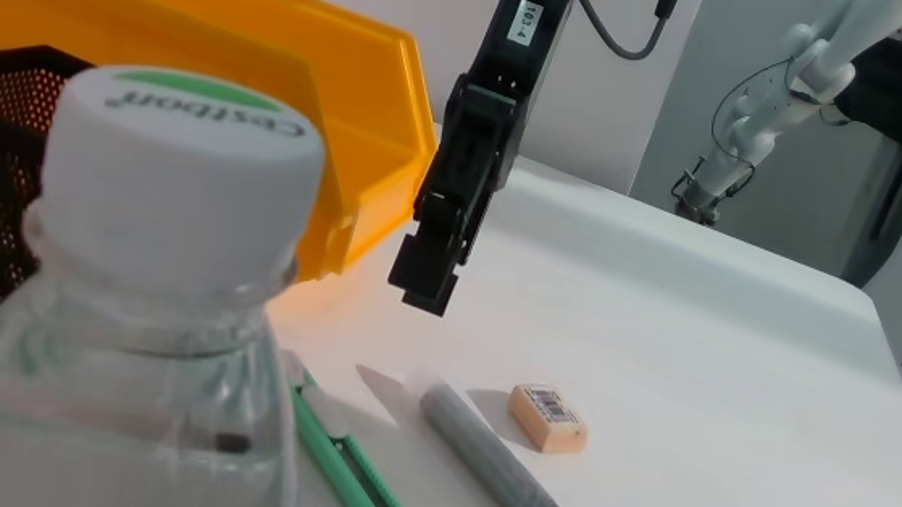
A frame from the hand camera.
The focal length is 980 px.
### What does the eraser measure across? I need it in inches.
roughly 0.8 in

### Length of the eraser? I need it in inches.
Maybe 1.4 in.

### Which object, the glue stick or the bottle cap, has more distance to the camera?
It's the glue stick.

